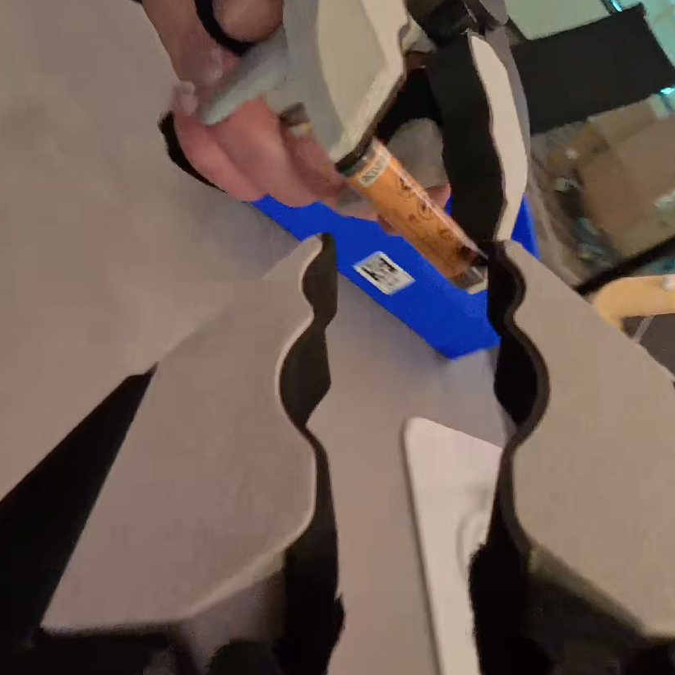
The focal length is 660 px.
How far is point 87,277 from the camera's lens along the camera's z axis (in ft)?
1.18

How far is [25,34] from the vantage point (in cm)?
40.0

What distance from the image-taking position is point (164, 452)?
8.4 cm

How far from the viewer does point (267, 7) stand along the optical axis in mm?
164
